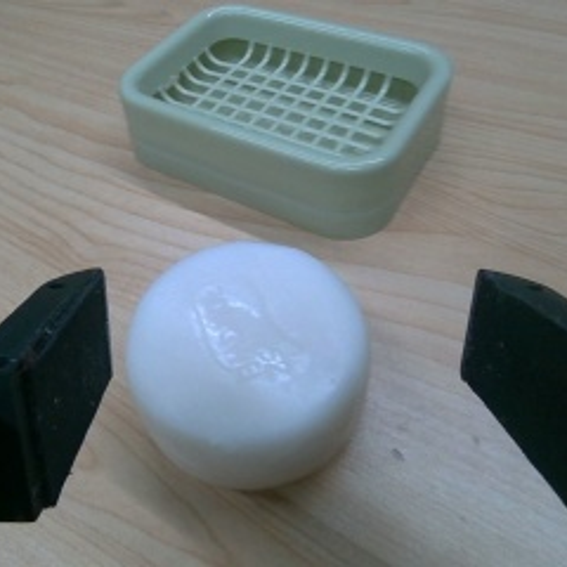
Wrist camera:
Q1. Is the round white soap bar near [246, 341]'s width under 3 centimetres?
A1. No.

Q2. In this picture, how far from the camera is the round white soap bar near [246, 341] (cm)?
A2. 13 centimetres.

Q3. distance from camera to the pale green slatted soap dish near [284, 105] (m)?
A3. 0.22 metres.

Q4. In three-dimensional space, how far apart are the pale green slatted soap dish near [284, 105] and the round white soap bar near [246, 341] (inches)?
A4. 5 inches.

